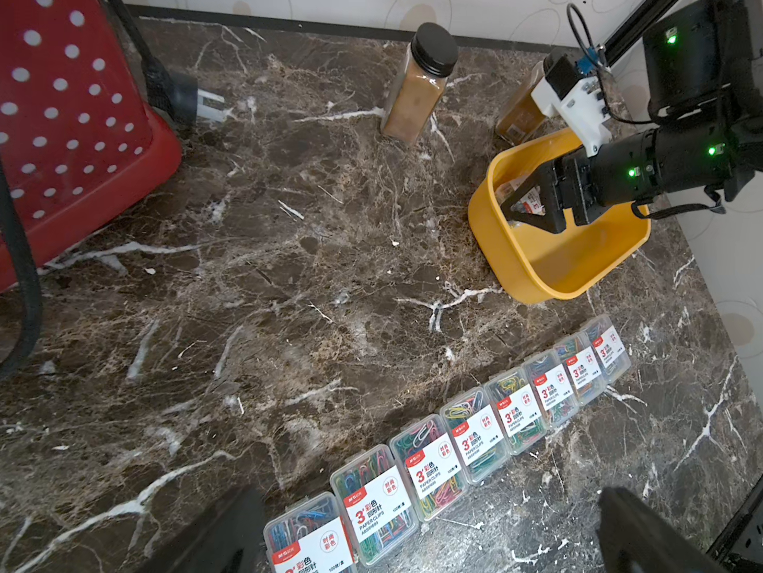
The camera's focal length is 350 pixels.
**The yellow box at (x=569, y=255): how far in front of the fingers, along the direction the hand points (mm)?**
382

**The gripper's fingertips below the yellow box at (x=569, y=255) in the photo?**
yes

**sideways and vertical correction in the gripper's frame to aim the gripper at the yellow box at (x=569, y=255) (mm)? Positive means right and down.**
[+189, +69]

